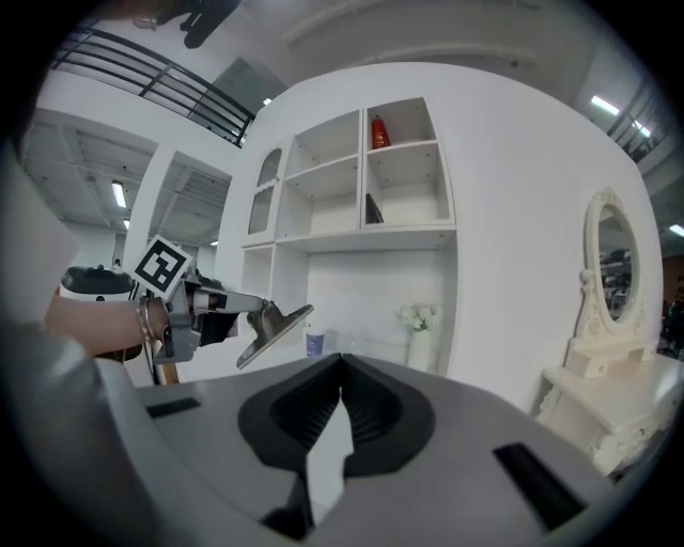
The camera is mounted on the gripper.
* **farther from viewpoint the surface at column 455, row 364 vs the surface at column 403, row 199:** The surface at column 403, row 199.
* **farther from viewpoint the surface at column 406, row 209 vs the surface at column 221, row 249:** The surface at column 221, row 249.
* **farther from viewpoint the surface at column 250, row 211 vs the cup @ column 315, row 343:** The surface at column 250, row 211.
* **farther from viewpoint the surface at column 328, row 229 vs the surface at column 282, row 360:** The surface at column 328, row 229.
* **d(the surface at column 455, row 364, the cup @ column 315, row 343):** 59.7 cm.
